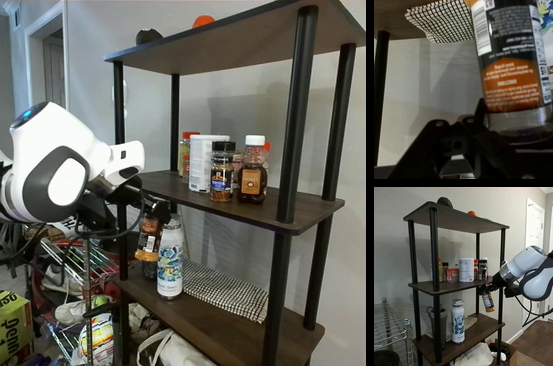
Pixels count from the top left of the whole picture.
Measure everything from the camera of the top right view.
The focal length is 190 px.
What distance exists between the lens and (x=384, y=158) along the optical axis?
0.563 metres

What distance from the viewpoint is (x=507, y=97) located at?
12.1 centimetres

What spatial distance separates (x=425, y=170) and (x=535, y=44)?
3.84 inches

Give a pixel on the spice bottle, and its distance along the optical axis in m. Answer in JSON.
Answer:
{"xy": [511, 67], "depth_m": 0.119}

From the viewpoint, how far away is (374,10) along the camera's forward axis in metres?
0.433

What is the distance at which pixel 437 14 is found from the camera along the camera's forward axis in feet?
1.408

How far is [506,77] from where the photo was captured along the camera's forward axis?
12.1 centimetres

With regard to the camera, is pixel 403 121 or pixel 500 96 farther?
pixel 403 121

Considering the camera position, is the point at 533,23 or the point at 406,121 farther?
the point at 406,121

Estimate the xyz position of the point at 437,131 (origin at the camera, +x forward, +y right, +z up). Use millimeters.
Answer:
(111, -14, -24)

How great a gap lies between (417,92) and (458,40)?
8.13 inches

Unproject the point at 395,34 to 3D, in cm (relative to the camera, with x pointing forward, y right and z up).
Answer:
(51.8, -17.3, 14.2)

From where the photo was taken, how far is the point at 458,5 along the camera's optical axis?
1.357 ft

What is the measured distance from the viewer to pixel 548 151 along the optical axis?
0.316ft

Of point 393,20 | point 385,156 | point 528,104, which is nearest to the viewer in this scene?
point 528,104

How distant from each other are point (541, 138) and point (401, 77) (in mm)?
553

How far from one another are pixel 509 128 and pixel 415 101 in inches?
19.80

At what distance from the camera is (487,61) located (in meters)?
0.128
